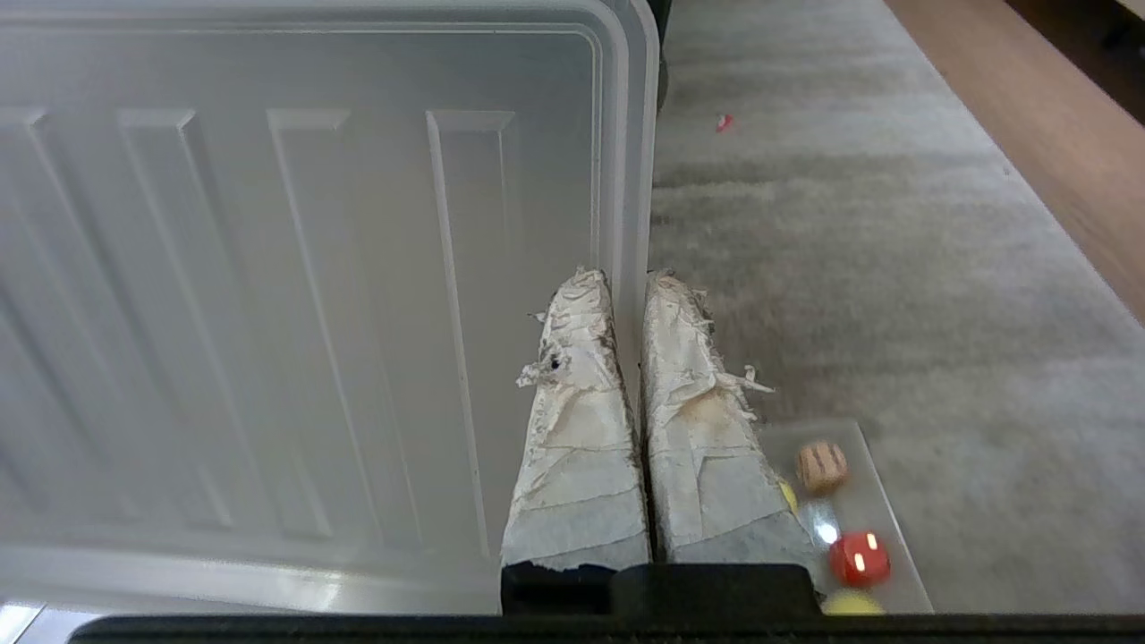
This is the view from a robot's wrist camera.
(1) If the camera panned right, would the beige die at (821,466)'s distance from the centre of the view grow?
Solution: No.
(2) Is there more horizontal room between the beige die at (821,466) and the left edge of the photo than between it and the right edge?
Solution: Yes.
